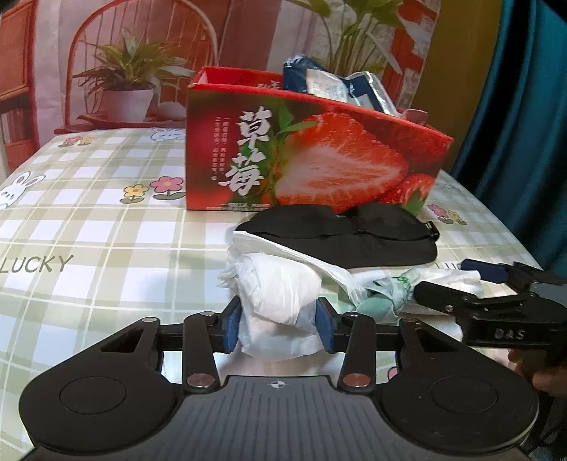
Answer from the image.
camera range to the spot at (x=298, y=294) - 139 millimetres
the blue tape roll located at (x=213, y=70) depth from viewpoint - No blue tape roll in this image
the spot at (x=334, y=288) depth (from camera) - 154 millimetres
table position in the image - (x=106, y=248)
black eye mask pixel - (x=351, y=234)
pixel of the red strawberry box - (x=312, y=160)
